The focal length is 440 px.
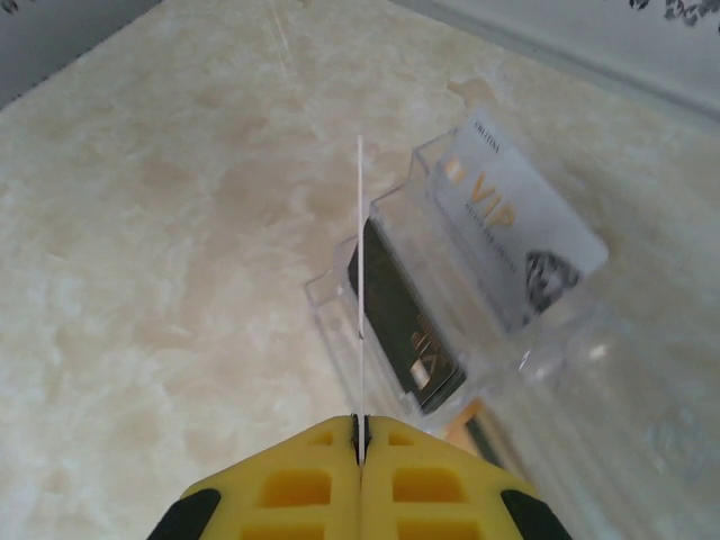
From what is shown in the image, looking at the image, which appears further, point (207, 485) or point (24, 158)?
point (24, 158)

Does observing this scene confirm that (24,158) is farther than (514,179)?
Yes

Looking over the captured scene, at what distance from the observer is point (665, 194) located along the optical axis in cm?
27.8

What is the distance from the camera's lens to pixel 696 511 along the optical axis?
201 mm

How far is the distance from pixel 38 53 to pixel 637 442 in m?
0.64

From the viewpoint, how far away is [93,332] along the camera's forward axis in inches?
11.68

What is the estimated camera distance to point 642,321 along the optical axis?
24.4 centimetres

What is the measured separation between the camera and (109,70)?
1.438 feet

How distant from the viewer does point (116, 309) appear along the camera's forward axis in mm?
302

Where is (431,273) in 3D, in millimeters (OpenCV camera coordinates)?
(31, 0, 193)

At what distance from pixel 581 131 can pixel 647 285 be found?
123 mm

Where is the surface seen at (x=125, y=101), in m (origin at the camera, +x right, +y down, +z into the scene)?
(-0.220, -0.162, 0.410)

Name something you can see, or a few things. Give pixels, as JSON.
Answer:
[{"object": "clear box", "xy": [332, 309]}, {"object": "white card", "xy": [360, 259]}]

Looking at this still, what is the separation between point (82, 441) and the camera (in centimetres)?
26.2

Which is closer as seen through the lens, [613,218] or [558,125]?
[613,218]

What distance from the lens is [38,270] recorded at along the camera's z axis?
12.98 inches

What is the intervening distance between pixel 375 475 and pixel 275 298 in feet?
0.75

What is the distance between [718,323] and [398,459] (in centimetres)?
25.0
